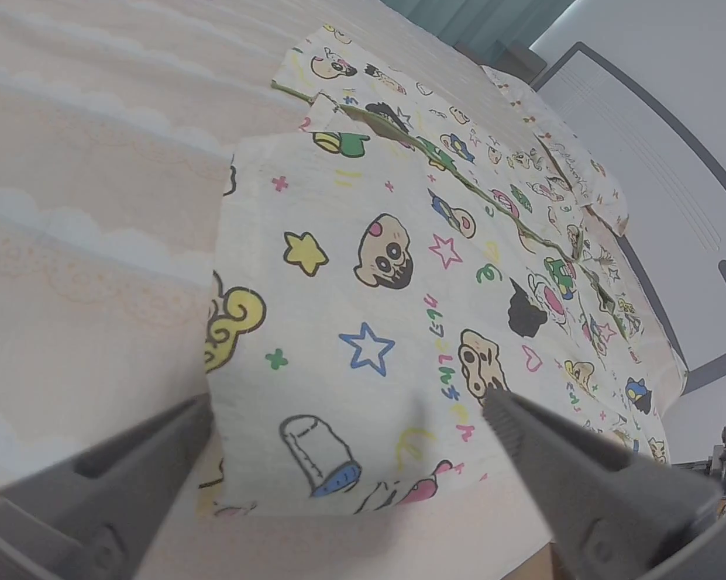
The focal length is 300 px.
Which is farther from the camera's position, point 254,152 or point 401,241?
point 401,241

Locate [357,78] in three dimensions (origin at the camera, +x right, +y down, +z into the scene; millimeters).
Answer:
(-3, -189, 232)

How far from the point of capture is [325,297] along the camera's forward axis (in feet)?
0.432

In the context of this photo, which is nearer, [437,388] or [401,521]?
[401,521]

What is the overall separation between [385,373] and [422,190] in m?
0.140

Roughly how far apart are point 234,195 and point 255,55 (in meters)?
0.173

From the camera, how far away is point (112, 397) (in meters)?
0.075

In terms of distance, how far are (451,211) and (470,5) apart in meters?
1.694

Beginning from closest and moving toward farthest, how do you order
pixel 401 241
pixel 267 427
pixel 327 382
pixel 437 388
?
pixel 267 427
pixel 327 382
pixel 437 388
pixel 401 241

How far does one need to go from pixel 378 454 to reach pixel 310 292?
71 mm

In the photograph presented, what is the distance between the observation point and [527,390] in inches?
7.26

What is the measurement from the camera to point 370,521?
0.101 meters

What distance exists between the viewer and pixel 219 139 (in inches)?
5.65

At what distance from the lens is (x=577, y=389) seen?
223 mm

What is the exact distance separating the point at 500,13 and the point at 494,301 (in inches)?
72.94

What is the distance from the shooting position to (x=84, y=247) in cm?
8.5

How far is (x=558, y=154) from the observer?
2.381 ft

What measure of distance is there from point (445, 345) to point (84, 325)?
0.526ft

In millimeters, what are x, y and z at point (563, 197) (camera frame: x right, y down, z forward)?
(376, -160, 486)

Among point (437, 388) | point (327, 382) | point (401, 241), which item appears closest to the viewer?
point (327, 382)

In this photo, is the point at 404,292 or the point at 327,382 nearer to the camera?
the point at 327,382

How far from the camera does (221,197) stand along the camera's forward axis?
129mm

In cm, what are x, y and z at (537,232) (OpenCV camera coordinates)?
(21.0, -6.4, 32.9)
